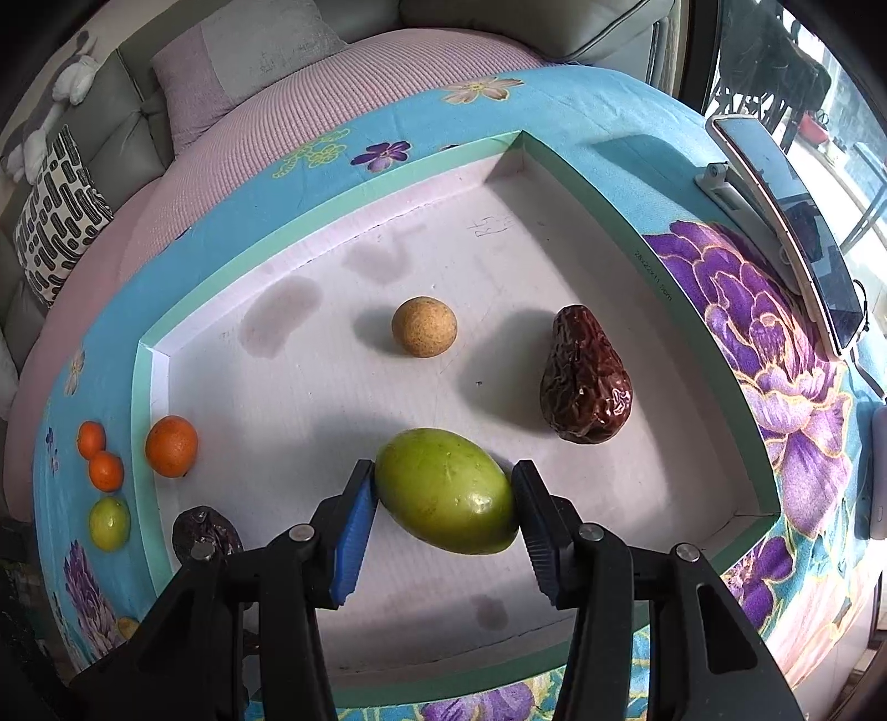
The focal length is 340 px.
Perspective aside, which is larger in reality, the green fruit @ x=438, y=484 or the small tan ball-shaped fruit @ x=423, y=324? Answer: green fruit
The small tan ball-shaped fruit @ x=423, y=324 is the goal: which vertical direction on screen gets the green fruit @ x=438, y=484 there? Answer: up
